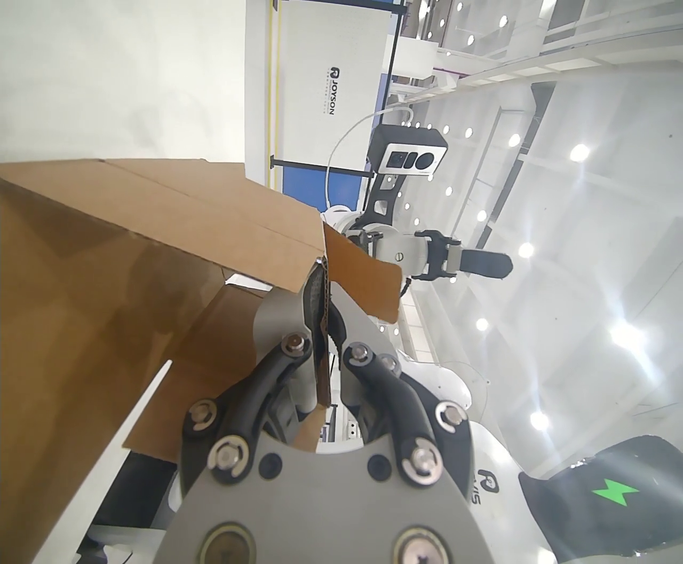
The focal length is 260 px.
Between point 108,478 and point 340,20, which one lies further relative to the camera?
point 340,20

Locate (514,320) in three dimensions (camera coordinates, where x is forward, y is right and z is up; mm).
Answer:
(4614, 3483, -622)

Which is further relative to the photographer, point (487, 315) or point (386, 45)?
point (487, 315)

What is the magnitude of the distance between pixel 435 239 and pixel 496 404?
19.315 feet

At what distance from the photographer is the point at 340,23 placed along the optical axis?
6.937 ft

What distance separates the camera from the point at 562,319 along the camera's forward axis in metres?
3.877

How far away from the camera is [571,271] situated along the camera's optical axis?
379.7cm

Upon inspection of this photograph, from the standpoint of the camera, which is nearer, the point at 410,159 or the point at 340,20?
the point at 410,159

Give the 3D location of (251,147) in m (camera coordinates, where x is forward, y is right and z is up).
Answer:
(2.255, -0.670, 1.249)

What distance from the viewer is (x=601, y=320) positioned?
3.383 meters

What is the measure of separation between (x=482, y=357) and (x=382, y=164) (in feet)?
19.556

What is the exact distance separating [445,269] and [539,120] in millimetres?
6142

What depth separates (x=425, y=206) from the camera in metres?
6.863

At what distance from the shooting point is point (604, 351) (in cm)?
330.4

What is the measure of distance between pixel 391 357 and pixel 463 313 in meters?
6.258

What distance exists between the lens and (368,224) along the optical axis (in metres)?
0.299

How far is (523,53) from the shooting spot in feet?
12.257
